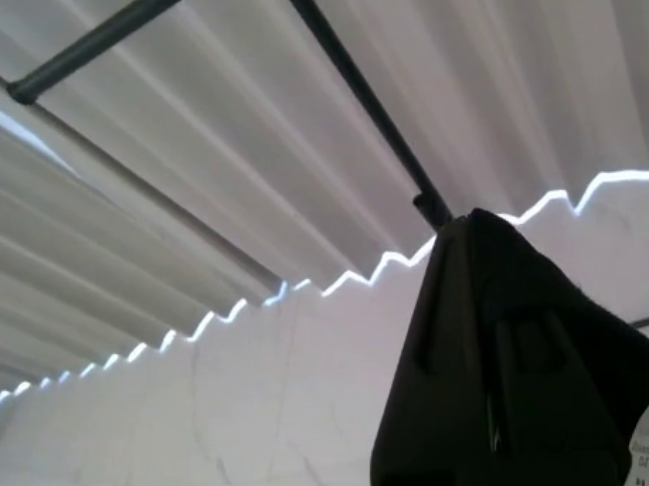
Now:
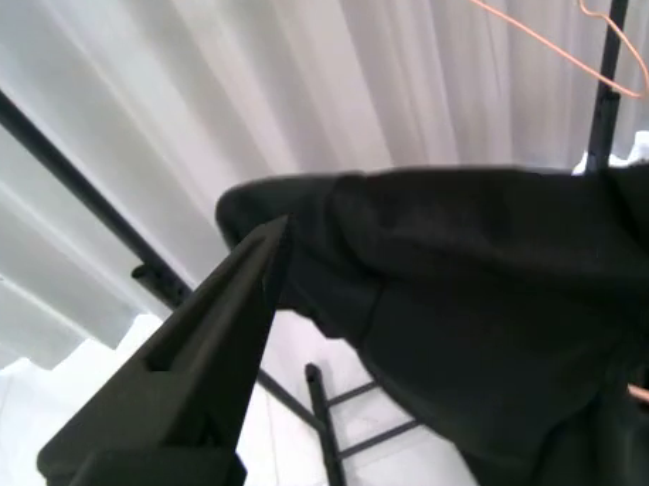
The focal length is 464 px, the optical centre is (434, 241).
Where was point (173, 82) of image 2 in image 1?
[422, 33]
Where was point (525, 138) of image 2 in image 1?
out of view
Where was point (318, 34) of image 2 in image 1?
out of view
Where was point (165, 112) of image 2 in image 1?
[414, 64]
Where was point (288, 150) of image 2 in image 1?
[522, 92]
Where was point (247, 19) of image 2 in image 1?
out of view
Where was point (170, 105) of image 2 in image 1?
[419, 56]
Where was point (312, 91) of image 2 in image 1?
[551, 25]
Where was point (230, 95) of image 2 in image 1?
[471, 40]
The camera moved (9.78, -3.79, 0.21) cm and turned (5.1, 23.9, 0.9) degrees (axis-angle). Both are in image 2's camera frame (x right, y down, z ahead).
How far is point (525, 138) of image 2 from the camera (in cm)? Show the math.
In image 1: out of view, so can't triangulate
Depth by eye ≈ 153.3 cm
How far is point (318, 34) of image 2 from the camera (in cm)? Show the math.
In image 1: out of view, so can't triangulate
Depth by eye ≈ 103.1 cm
